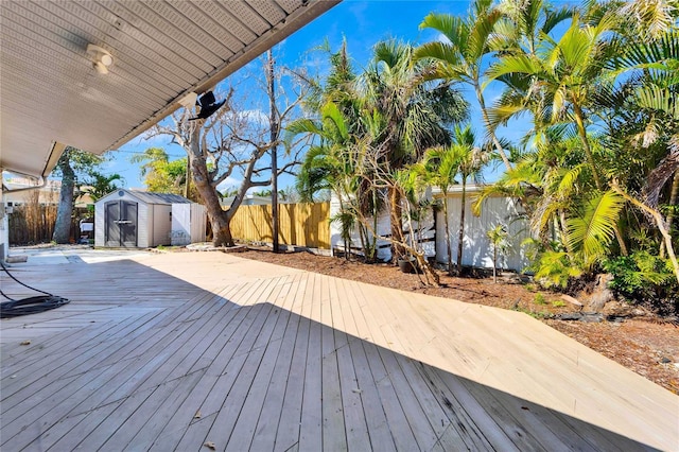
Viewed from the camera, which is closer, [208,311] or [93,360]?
[93,360]

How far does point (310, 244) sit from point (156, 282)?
4.82 m

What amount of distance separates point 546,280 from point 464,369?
3.15 m

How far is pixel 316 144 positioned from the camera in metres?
7.22

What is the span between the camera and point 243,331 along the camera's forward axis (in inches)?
117

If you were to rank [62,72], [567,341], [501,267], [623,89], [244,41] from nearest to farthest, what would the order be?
[244,41]
[62,72]
[567,341]
[623,89]
[501,267]

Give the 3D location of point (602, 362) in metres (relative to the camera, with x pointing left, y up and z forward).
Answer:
(-2.19, -1.14, 2.43)

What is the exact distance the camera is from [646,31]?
2.88 meters

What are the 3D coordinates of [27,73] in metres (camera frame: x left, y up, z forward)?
(2.23, 1.09, 2.08)

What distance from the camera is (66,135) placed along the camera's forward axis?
3465mm

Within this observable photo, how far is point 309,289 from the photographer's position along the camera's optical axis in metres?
4.86

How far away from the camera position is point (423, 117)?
20.1 feet

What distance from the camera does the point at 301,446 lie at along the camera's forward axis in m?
1.48

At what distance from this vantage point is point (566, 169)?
12.5 ft

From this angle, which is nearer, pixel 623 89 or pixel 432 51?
pixel 623 89

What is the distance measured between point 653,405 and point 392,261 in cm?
538

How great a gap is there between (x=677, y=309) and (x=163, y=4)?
5404mm

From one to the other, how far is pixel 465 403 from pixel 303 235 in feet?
26.3

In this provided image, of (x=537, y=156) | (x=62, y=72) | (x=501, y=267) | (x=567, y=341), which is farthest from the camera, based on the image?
(x=501, y=267)

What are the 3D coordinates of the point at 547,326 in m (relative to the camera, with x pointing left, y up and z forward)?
(-2.29, -1.10, 3.21)

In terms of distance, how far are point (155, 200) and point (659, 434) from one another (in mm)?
13326

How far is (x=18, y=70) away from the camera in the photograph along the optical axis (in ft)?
6.69

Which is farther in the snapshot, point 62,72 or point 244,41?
point 62,72
